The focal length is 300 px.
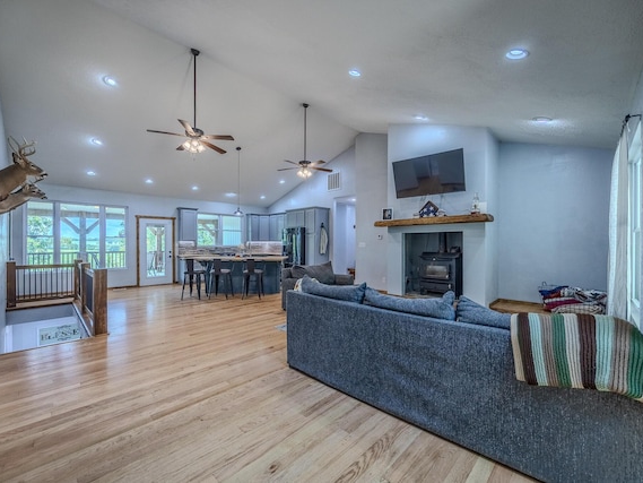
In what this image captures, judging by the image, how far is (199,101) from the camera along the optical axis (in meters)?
5.41

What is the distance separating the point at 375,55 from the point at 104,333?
4.65 m

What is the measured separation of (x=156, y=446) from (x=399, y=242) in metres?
4.98

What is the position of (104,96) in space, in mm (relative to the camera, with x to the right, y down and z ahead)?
(-3508, -2336, 4804)

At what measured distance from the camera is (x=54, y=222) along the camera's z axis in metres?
7.11

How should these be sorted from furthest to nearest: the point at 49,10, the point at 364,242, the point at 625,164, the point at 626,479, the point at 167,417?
the point at 364,242
the point at 49,10
the point at 625,164
the point at 167,417
the point at 626,479

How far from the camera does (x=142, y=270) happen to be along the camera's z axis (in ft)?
27.6

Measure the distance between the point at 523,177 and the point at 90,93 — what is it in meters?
7.34

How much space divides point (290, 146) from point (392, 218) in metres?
3.40

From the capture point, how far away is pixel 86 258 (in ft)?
24.9

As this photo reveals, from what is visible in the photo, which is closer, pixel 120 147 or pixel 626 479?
pixel 626 479

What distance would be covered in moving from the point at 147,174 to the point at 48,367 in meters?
5.57

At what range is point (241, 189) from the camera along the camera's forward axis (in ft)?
30.4

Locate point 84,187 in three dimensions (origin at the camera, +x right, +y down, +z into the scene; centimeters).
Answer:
(-595, -136, 744)

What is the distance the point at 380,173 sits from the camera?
7146 millimetres

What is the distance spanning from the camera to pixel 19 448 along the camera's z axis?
5.68 feet

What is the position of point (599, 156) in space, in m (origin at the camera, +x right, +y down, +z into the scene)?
(4.27, -1.31, 4.84)

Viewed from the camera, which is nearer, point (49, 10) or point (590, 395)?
point (590, 395)

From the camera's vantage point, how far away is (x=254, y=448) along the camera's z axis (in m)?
1.79

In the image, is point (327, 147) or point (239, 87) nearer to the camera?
point (239, 87)

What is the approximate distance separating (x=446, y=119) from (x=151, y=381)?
527cm

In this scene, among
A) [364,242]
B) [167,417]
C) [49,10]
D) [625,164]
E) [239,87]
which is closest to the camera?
[167,417]

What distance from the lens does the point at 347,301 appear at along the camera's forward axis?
248cm
